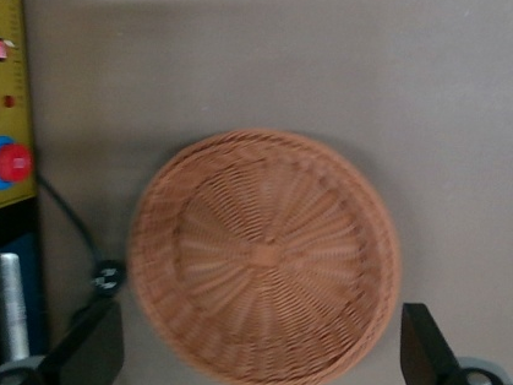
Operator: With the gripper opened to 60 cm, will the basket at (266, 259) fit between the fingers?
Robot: yes
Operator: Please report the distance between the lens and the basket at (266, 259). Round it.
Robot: 54 cm
